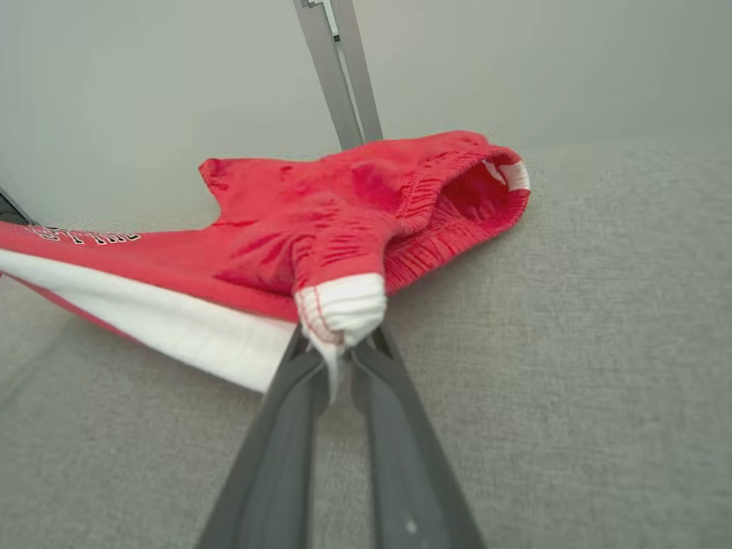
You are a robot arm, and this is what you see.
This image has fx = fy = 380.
Judging by depth only, is the spot at (65, 200) nearer to the viewer than the spot at (505, 306)? Write 1 for yes and 0 for no.
0
Judging by depth only, is the spot at (40, 490) nearer to the viewer than the spot at (702, 369)? Write 1 for yes and 0 for no.
0
Judging by depth only, is the spot at (88, 416) nearer to the viewer than the spot at (726, 517)? Write 1 for yes and 0 for no.
0
distance camera the spot at (552, 288)
(Unit: millimetres) Roughly is fine. Just the number.
189
In three-dimensional space, how far apart are the spot at (702, 369) and the spot at (505, 306)? (Unit: millimetres) Roughly is fine. Just the number.
73
What distance is there between the spot at (726, 517) and the spot at (40, 490)? (Unit: millimetres) Roughly is fine. Just the number.
282
